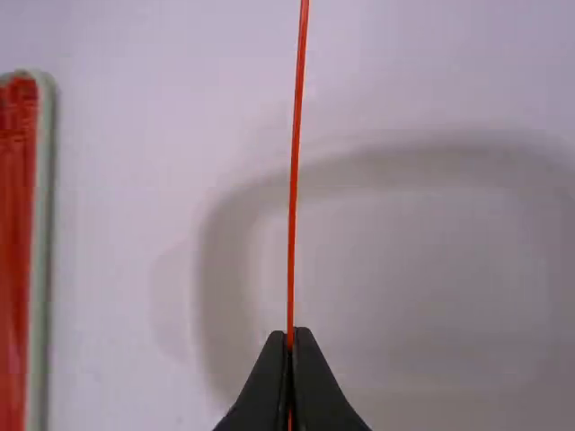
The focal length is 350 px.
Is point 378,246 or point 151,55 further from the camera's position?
point 151,55

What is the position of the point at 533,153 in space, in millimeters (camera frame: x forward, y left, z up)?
(177, -124, 34)

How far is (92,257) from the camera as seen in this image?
0.27 meters

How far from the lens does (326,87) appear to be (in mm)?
221

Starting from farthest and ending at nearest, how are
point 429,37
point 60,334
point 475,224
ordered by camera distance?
1. point 60,334
2. point 429,37
3. point 475,224

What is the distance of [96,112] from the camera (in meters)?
0.28

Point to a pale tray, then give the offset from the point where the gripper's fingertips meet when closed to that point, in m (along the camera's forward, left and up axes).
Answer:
[45,225], offset (0.187, 0.197, 0.030)

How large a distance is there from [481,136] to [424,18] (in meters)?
0.08

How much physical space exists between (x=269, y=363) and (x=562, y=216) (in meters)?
0.17

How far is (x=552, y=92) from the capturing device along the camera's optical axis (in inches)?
7.06

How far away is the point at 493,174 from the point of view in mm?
181

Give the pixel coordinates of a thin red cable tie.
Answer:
(296, 162)

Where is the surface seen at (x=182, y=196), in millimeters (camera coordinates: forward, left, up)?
(248, 74, 17)

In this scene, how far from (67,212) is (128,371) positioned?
0.14 m

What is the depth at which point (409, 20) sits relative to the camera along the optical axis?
20.9 cm

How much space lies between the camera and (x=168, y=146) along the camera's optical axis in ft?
0.84

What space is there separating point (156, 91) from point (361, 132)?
0.16 meters

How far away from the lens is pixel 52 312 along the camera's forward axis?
0.908 feet

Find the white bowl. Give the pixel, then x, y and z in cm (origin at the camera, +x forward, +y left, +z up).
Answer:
(386, 270), at (19.5, -5.4, -2.8)
